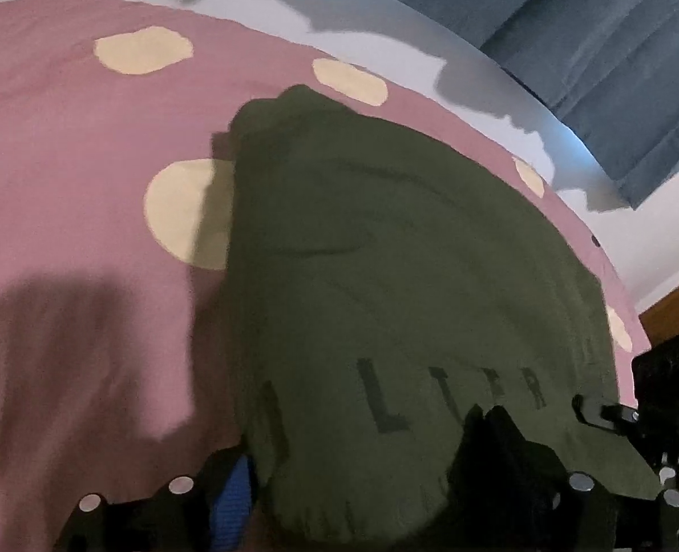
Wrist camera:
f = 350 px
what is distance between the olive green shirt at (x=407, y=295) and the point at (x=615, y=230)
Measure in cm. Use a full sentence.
Measured point to point, the olive green shirt at (x=407, y=295) and the point at (x=615, y=230) are 142.6 centimetres apart.
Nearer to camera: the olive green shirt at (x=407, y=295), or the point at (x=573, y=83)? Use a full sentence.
Comparing the olive green shirt at (x=407, y=295) and the point at (x=573, y=83), the smaller distance from the camera belongs to the olive green shirt at (x=407, y=295).
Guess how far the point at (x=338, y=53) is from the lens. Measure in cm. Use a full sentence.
The range from the camera to the point at (x=338, y=53) is 57.6 centimetres.
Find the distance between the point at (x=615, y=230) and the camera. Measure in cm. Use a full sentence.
Measured from the camera, the point at (x=615, y=230) is 106.3 centimetres away.
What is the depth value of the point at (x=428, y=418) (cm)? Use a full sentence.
In this image, the depth of the point at (x=428, y=418) is roughly 9.2 centimetres.
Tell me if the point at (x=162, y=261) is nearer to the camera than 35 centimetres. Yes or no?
yes
